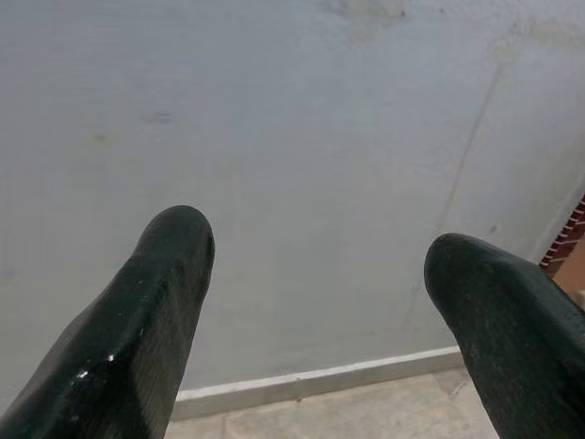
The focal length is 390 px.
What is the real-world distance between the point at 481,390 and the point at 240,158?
1.625 ft

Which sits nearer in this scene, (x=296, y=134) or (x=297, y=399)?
(x=296, y=134)

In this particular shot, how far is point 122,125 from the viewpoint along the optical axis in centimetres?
48.1

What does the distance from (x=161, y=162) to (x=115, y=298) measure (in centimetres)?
48.8

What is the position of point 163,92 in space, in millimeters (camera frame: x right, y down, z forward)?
(-158, -155, 470)

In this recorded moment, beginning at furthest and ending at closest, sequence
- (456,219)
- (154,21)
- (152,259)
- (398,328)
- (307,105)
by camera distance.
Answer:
(398,328) > (456,219) > (307,105) > (154,21) > (152,259)

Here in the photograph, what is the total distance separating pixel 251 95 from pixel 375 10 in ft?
0.61

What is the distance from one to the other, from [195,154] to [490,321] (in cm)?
49.5

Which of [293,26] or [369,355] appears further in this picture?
[369,355]

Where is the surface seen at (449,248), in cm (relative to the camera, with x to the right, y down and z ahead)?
(4.0, 0.7, 9.6)

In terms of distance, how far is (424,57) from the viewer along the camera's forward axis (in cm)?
52.7

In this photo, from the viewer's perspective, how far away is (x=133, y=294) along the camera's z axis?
64mm

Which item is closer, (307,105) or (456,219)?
(307,105)

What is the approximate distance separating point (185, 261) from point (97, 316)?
0.02 metres

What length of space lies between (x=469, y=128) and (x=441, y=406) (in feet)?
2.33

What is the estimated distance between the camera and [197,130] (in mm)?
506

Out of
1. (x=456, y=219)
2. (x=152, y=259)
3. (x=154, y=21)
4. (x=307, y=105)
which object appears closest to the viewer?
(x=152, y=259)

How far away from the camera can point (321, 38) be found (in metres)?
0.48

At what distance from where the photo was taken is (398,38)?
0.50 meters

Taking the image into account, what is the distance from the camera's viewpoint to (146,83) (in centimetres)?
45.9

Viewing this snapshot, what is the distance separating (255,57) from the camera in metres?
0.47

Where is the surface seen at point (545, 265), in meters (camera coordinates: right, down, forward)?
(0.581, 0.105, 0.867)

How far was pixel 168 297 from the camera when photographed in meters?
0.07
